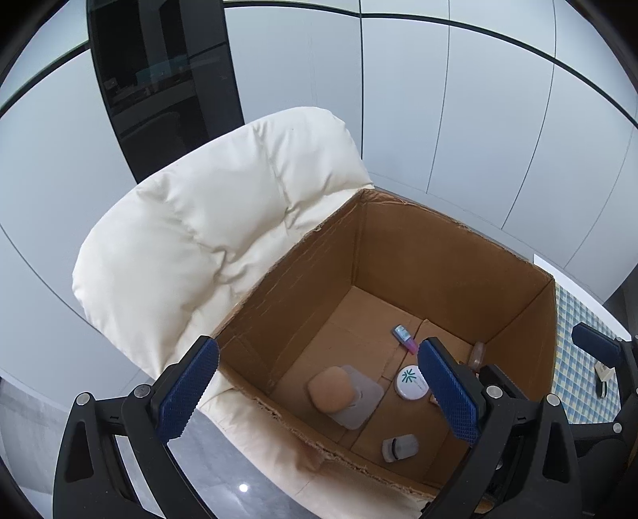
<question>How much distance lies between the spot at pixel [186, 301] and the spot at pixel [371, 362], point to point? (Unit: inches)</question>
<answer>11.6in.</answer>
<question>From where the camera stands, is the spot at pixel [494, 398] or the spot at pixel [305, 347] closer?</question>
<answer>The spot at pixel [494, 398].</answer>
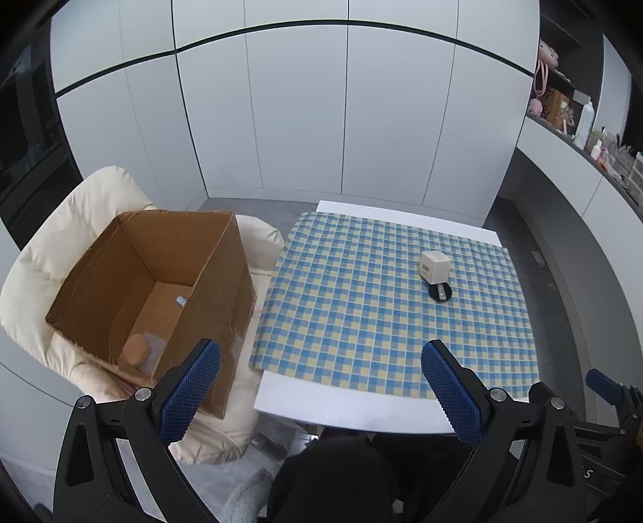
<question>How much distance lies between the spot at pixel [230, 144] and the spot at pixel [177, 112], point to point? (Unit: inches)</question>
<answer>15.2in.</answer>
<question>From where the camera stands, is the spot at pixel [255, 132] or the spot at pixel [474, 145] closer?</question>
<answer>The spot at pixel [474, 145].</answer>
